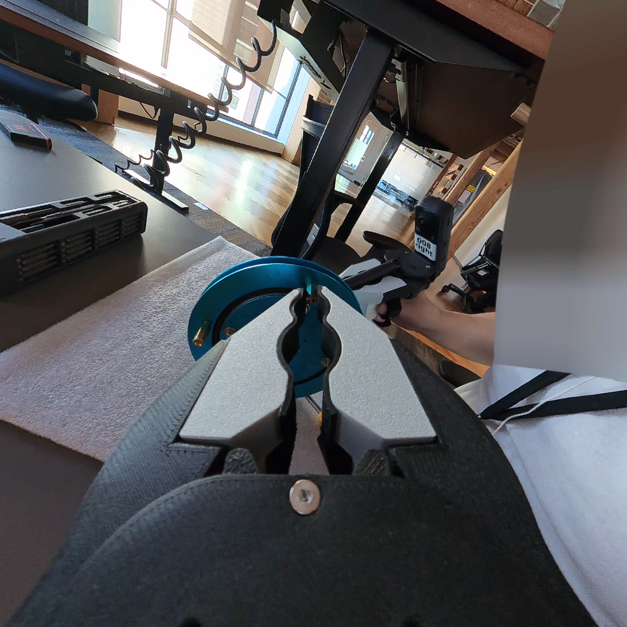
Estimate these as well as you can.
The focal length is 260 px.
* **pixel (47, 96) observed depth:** 4.1 ft.
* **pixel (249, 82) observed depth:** 15.4 ft.
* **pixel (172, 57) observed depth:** 11.2 ft.
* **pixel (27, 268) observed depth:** 0.6 ft.
